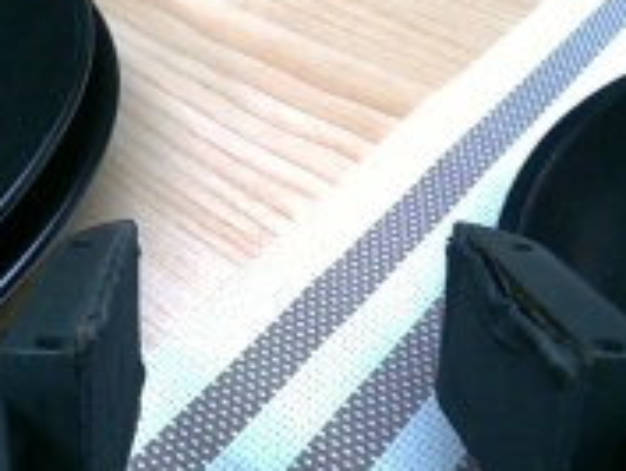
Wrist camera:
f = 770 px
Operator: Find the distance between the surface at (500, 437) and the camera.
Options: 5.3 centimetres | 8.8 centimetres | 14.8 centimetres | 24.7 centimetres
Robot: 8.8 centimetres
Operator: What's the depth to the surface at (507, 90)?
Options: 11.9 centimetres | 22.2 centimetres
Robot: 22.2 centimetres
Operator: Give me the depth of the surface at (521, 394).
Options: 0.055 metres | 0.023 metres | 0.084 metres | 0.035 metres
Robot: 0.084 metres
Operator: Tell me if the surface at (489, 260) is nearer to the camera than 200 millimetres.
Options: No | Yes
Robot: Yes
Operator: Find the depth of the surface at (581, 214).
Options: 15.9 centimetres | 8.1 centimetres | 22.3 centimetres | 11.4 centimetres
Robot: 15.9 centimetres
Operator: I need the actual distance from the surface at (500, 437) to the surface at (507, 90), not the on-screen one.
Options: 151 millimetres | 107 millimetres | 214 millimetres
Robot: 151 millimetres
